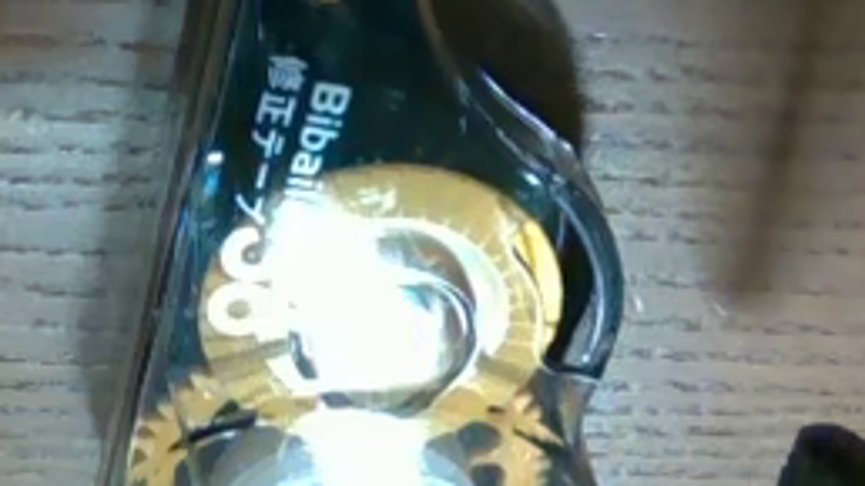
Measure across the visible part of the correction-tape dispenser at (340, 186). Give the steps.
Real size ≈ 3.4 cm
Endpoints: (171, 153), (612, 240)
Size in pixels = sqrt((612 - 171)^2 + (240 - 153)^2) = 449 px
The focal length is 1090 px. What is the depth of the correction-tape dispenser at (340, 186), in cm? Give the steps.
Depth = focal length * real size / size in pixels = 1090 * 3.4 / 449 = 8.3 cm
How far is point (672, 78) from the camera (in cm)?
8.9
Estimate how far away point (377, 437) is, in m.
0.09
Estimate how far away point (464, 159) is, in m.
0.08
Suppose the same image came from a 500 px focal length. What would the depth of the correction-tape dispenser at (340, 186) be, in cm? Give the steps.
Depth = focal length * real size / size in pixels = 500 * 3.4 / 449 = 3.8 cm
